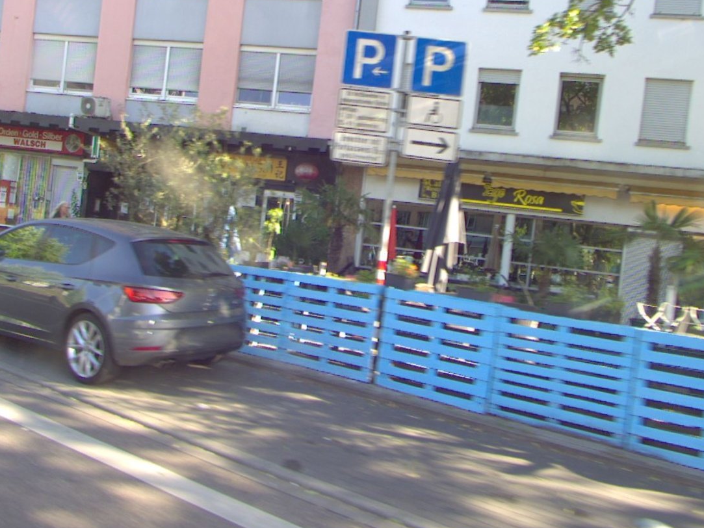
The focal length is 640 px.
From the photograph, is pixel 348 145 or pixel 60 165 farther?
pixel 60 165

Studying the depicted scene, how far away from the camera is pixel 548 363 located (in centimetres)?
593

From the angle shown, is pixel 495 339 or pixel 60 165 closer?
pixel 495 339

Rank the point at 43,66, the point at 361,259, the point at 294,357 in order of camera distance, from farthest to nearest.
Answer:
the point at 43,66
the point at 361,259
the point at 294,357

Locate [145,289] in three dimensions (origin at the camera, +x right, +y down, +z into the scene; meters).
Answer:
(-1.82, 0.21, 5.57)

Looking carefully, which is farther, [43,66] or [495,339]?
[43,66]

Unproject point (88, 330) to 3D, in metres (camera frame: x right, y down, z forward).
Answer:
(-2.50, 0.60, 5.99)

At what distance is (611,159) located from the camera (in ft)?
51.4

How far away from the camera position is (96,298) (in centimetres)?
570

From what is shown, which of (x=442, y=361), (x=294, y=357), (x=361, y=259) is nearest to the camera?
(x=442, y=361)

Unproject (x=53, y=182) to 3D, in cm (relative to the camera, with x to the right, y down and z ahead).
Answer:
(-876, -230, 1841)

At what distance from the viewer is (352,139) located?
23.3 feet

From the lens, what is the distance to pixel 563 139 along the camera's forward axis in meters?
15.8

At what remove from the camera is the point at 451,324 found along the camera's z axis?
6.41 metres

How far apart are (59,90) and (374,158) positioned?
48.8 feet

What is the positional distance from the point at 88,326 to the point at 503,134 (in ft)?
41.4

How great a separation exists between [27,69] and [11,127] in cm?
170

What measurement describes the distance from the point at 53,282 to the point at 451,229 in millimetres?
4690

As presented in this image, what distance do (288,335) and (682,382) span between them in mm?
3988

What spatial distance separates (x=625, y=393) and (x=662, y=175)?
10251mm

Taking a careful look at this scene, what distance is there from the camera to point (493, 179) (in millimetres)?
15715

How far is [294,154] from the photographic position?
17.0 meters

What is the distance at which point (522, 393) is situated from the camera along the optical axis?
19.8ft
